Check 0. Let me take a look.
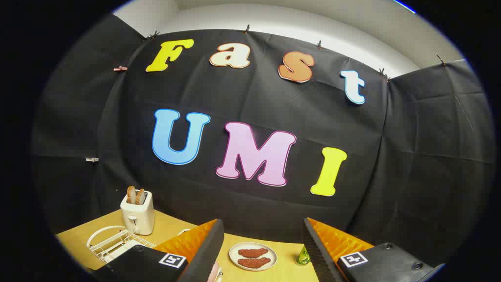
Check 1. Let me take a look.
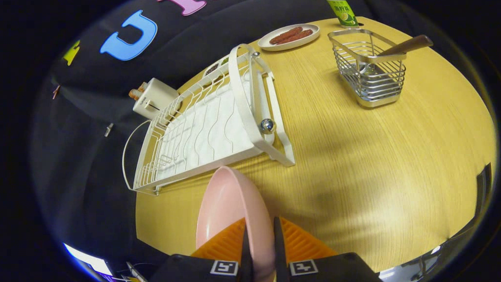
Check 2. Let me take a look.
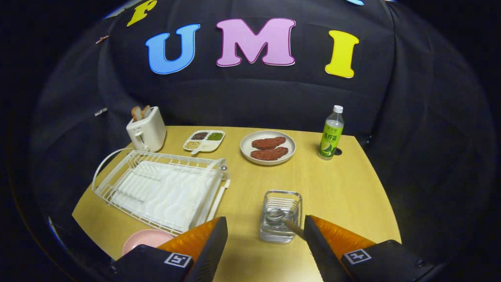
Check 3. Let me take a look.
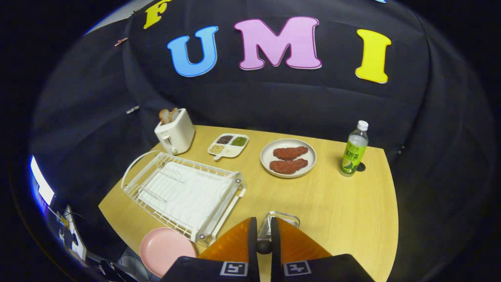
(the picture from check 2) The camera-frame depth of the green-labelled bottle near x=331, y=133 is 461 mm.
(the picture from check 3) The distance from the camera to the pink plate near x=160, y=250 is 297 mm.
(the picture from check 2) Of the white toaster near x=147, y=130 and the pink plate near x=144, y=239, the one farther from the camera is the white toaster.
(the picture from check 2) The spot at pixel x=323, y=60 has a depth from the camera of 581 mm.
